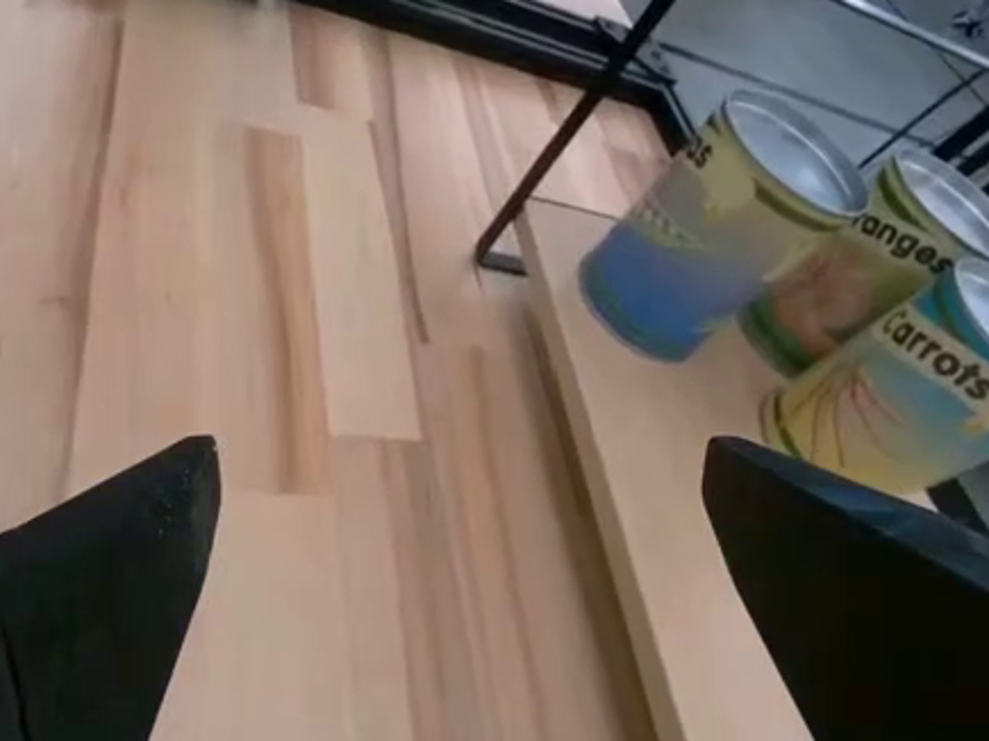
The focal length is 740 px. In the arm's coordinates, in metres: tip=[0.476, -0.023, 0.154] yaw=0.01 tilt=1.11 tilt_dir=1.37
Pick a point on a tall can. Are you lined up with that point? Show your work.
Tall can: pixel (933, 221)
Spot straight below the gripper: (234, 715)
Error right in the picture: about 0.229 m
Error up in the picture: about 0.173 m
Picture right, in the arm's axes = (cos(yaw), sin(yaw)) = (cos(0.01), sin(0.01)) = (1.000, 0.010)
Picture up, in the arm's axes = (-sin(yaw), cos(yaw)) = (-0.010, 1.000)
Move = error right * picture right + error up * picture up = 0.229 * (1.000, 0.010) + 0.173 * (-0.010, 1.000) = (0.227, 0.175) m
New position = tip + move = (0.476, -0.023) + (0.227, 0.175) = (0.703, 0.152) m
Length of the move = sqrt(0.227^2 + 0.175^2) = 0.287 m
Lined up (within 0.02 m)? 0.287 >= 0.02, so no
